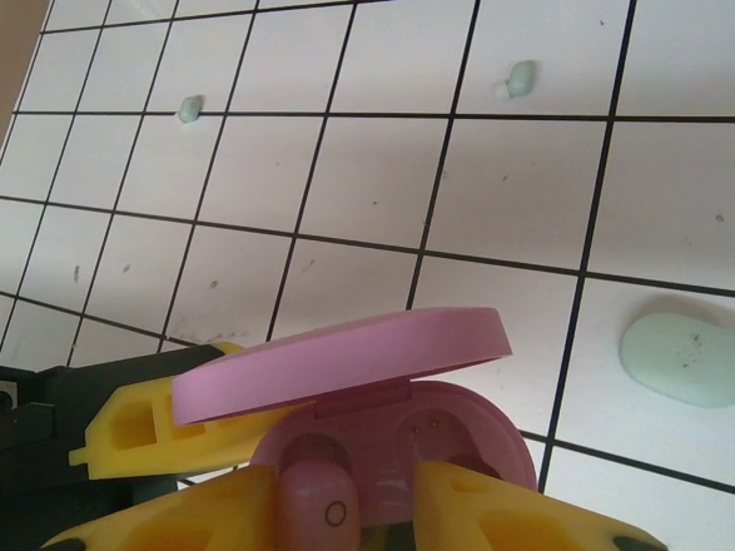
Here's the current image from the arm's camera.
(1) which object is closer to the fingertips, the pale green oval case located at (685, 357) or the pink earbud located at (324, 514)? just the name please.
Solution: pink earbud
(2) which side of the image does the mint earbud located at (190, 109) need to move toward to line up with the gripper?
Solution: right
(3) In this photo, which way must the mint earbud located at (190, 109) travel vertically to reach the pale green oval case located at (685, 357): up or down?
Solution: down
(4) Does the mint earbud located at (190, 109) have to move farther from or closer to the camera to get to the pink earbud located at (324, 514)?
Solution: closer
